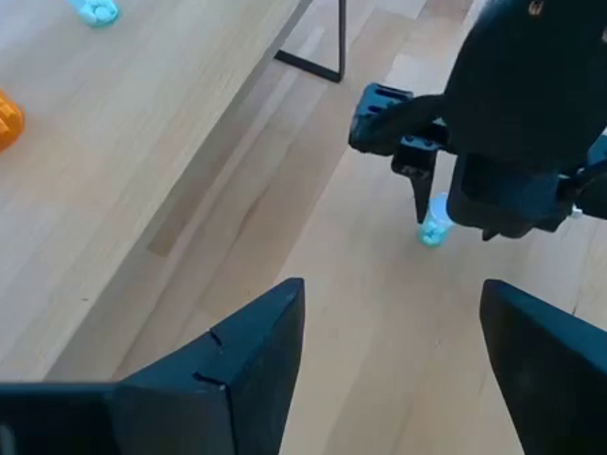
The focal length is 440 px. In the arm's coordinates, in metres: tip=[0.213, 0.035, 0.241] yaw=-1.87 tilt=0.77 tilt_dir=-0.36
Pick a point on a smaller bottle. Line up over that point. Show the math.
Smaller bottle: at (437, 224)
Spot straight below the gripper: (347, 385)
Gap right in the picture: about 0.072 m
Gap up in the picture: about 0.123 m
Picture right, in the arm's axes = (cos(yaw), sin(yaw)) = (cos(-1.87), sin(-1.87)) = (-0.295, -0.956)
Picture up, in the arm's axes = (-sin(yaw), cos(yaw)) = (0.956, -0.295)
Move = gap right * picture right + gap up * picture up = 0.072 * (-0.295, -0.956) + 0.123 * (0.956, -0.295) = (0.096, -0.105) m
New position = tip + move = (0.213, 0.035) + (0.096, -0.105) = (0.309, -0.070) m
Distance to move = sqrt(0.096^2 + (-0.105)^2) = 0.142 m
Already lined up (within 0.02 m)? 0.142 >= 0.02, so no
